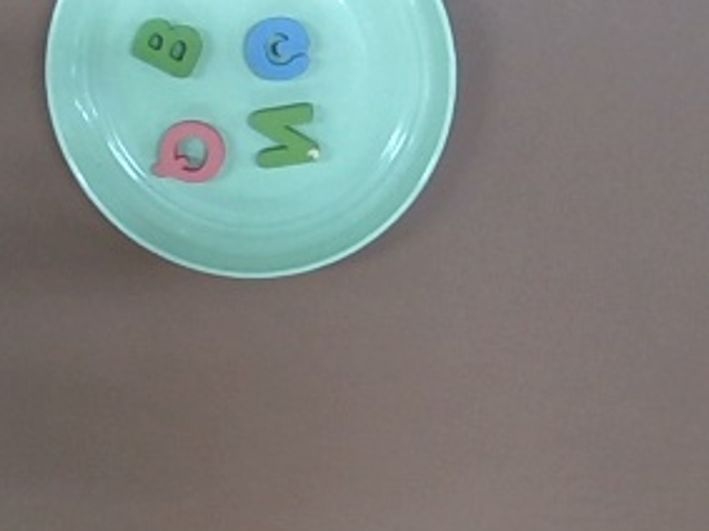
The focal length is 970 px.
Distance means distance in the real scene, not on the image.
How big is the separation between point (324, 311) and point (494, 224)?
0.102 meters

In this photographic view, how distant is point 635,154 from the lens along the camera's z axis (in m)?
0.505

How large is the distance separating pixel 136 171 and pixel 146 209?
20 mm

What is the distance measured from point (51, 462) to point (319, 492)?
0.154 m

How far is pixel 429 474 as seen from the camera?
1.836ft

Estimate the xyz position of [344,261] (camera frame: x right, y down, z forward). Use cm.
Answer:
(-0.6, -0.2, 51.9)

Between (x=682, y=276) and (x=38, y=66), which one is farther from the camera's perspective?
(x=682, y=276)

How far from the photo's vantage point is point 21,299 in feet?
1.709

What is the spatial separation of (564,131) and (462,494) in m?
0.215

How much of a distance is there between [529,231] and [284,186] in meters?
0.132

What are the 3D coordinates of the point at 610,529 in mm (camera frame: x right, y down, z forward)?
(147, 152, 574)

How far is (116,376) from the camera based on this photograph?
537 mm

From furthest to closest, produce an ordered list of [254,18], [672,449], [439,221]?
1. [672,449]
2. [439,221]
3. [254,18]

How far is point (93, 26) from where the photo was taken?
467 mm

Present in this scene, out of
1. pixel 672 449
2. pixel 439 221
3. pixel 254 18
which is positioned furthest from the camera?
pixel 672 449

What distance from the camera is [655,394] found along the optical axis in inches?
21.58

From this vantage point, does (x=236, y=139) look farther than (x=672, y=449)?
No

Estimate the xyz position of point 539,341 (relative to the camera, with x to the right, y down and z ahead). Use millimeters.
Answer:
(100, 41, 536)

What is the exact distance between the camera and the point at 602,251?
521 millimetres

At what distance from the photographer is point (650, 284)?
52.8 cm

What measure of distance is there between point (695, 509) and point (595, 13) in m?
0.290

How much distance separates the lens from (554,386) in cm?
54.5

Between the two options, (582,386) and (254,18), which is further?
(582,386)
